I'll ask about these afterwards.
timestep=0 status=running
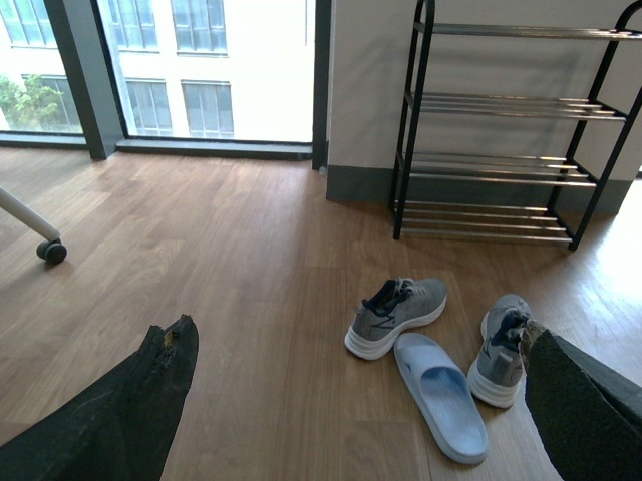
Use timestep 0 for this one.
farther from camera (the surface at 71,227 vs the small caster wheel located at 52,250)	The surface at 71,227
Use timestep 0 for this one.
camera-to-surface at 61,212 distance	122 cm
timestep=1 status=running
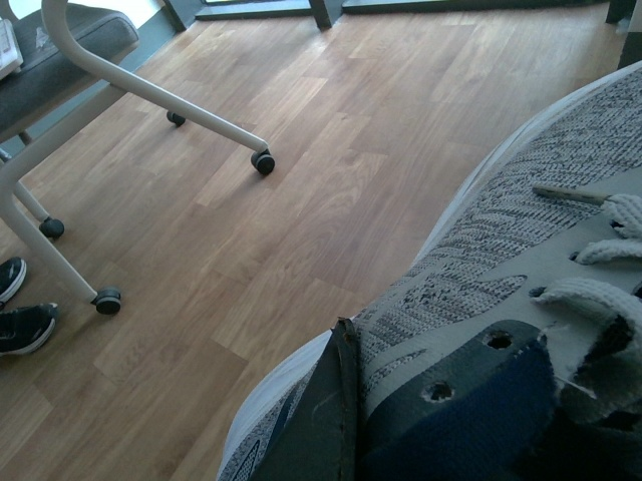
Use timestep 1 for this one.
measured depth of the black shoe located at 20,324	87 cm
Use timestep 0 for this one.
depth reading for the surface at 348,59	101 cm
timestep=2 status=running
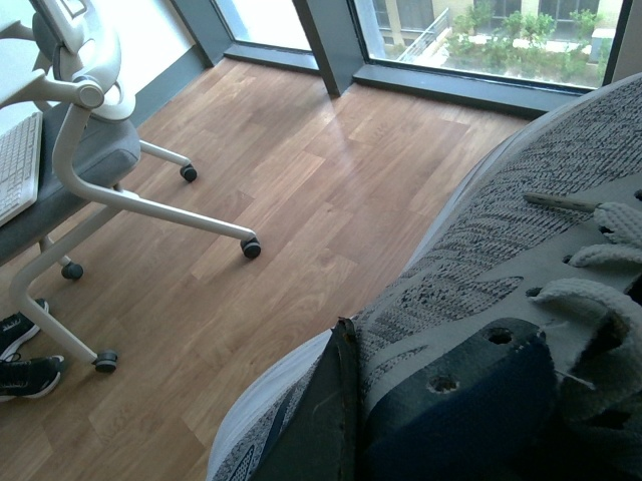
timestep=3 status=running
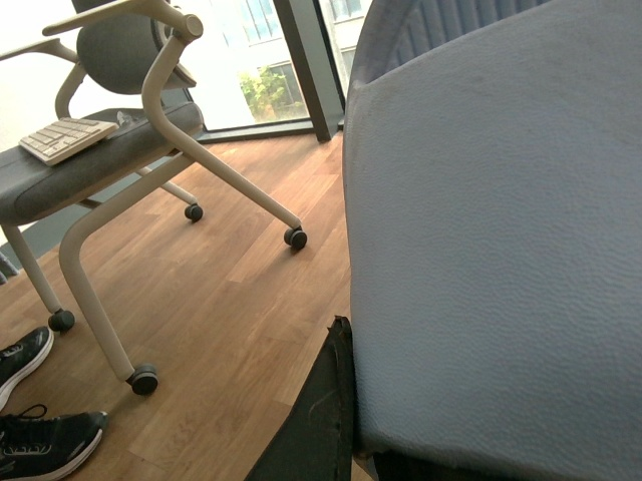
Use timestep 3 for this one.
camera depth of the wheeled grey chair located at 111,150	70 cm
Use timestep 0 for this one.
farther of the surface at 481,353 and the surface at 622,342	The surface at 622,342
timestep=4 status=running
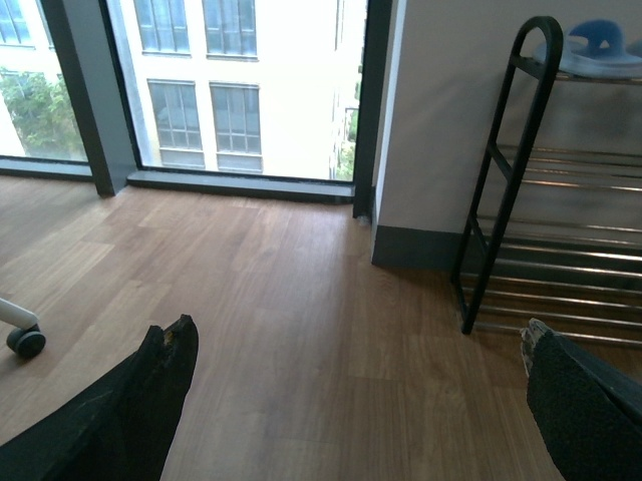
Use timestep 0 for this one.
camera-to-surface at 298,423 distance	63 cm
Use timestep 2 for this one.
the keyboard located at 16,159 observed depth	80 cm
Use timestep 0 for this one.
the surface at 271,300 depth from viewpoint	87 cm
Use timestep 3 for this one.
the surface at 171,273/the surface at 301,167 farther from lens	The surface at 301,167
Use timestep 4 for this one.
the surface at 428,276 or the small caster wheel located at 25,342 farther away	The surface at 428,276
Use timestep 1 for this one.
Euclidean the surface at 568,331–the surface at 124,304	95 cm
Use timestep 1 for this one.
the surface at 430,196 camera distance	78 cm
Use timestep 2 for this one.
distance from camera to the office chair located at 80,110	62 cm
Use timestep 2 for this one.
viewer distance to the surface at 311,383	7 cm
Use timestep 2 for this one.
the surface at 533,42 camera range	103 cm
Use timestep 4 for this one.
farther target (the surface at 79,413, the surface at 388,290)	The surface at 388,290
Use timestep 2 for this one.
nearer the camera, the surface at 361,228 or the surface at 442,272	The surface at 442,272
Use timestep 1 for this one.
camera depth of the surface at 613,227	9 cm
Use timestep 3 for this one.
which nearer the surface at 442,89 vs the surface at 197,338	The surface at 442,89
